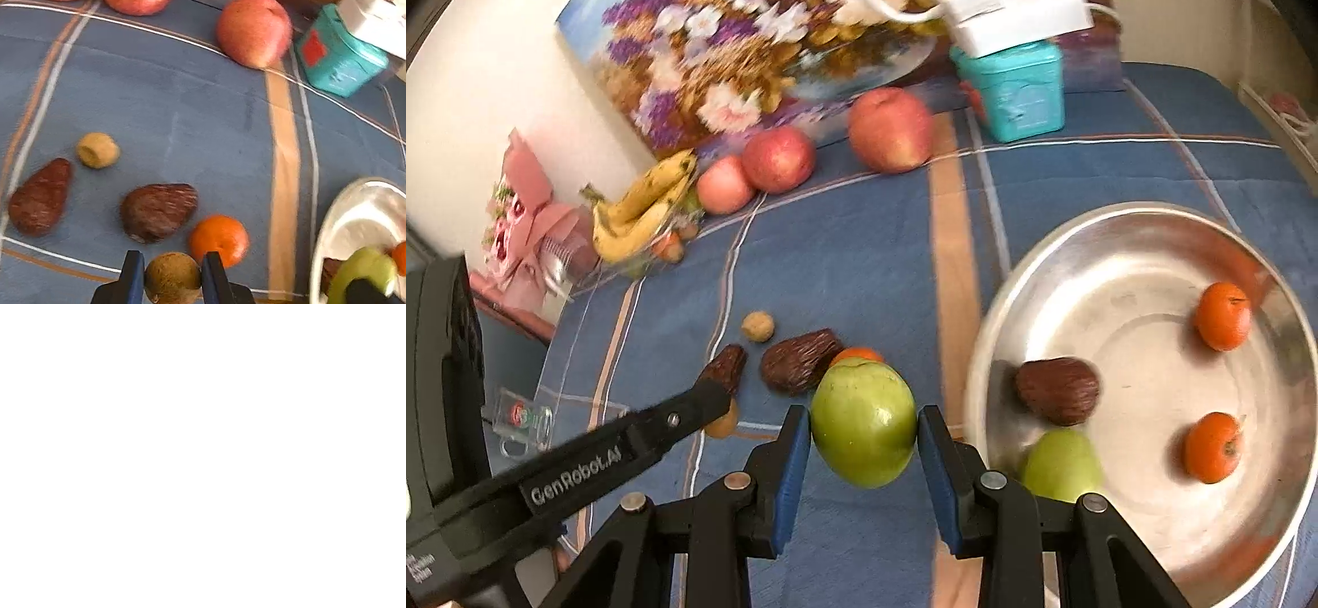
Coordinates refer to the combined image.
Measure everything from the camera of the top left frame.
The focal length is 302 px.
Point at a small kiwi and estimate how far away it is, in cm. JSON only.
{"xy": [98, 149], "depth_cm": 18.7}
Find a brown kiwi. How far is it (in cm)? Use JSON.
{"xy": [172, 281], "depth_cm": 10.8}
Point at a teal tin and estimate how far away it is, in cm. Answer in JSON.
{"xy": [341, 58], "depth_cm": 25.7}
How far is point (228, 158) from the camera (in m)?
0.23
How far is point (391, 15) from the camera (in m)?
0.20
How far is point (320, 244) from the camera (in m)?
0.19
